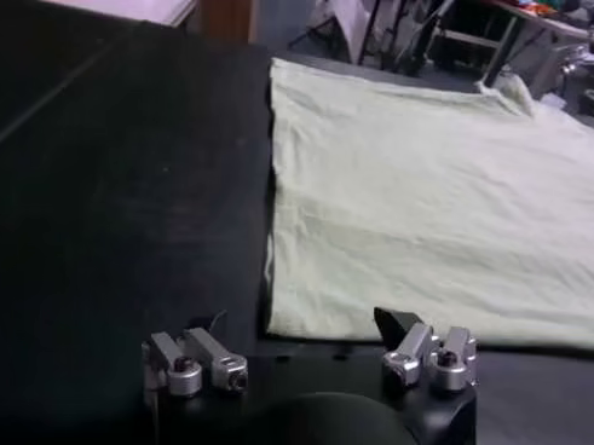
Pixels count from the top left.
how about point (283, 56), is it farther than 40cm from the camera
Yes.
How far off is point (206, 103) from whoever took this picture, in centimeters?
43.3cm.
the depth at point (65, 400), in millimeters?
182mm.
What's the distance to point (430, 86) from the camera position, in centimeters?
63.6cm.
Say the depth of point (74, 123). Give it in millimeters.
350mm.
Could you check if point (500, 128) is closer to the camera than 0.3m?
No.
